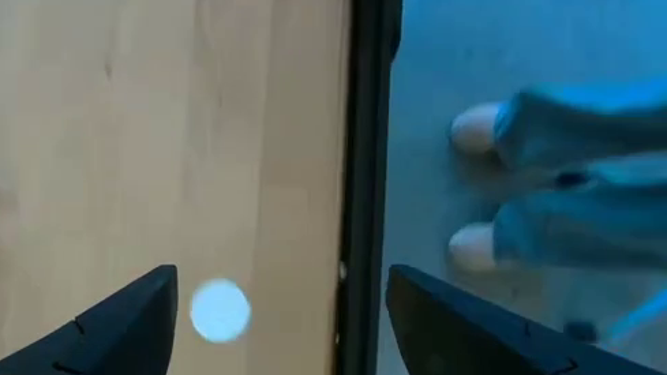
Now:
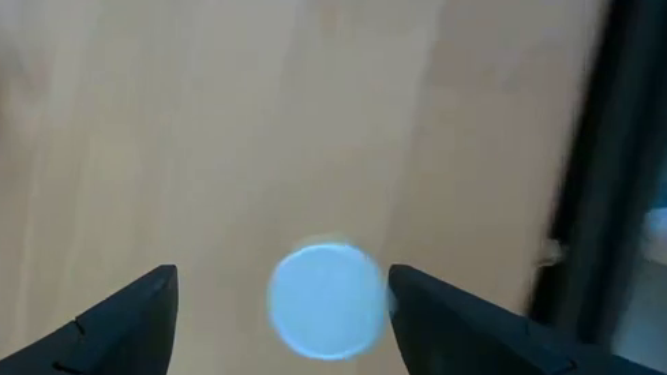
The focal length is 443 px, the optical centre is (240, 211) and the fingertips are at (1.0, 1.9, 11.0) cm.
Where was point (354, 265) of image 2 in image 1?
[235, 296]
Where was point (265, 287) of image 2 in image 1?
[187, 309]
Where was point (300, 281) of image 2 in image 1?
[207, 304]
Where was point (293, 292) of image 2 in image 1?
[204, 310]
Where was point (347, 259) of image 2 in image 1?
[232, 293]
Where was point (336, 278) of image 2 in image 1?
[226, 302]
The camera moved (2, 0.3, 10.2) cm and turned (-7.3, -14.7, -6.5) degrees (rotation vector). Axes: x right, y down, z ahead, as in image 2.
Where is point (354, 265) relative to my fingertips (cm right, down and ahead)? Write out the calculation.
Match in image 1: (235, 296)
Lens distortion: small, but the point shifts too little to triangulate reliably
Depth ≈ 9.9 cm
Right of the camera = (x - centre x) * depth / focal length = (354 - 240) * 9.9 / 443 = 2.5 cm
Down from the camera = (y - centre y) * depth / focal length = (265 - 211) * 9.9 / 443 = 1.2 cm
Offset = (right, down, depth) - fingertips = (2.5, 1.2, 9.9) - (1.0, 1.9, 11.0) = (1.5, -0.7, -1.1) cm
Is that point where the fingertips would close? yes
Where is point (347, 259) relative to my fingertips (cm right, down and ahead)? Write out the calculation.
Match in image 1: (232, 293)
Lens distortion: small, but the point shifts too little to triangulate reliably
Depth ≈ 9.9 cm
Right of the camera = (x - centre x) * depth / focal length = (347 - 240) * 9.9 / 443 = 2.4 cm
Down from the camera = (y - centre y) * depth / focal length = (259 - 211) * 9.9 / 443 = 1.1 cm
Offset = (right, down, depth) - fingertips = (2.4, 1.1, 9.9) - (1.0, 1.9, 11.0) = (1.4, -0.8, -1.1) cm
Is that point where the fingertips would close? maybe
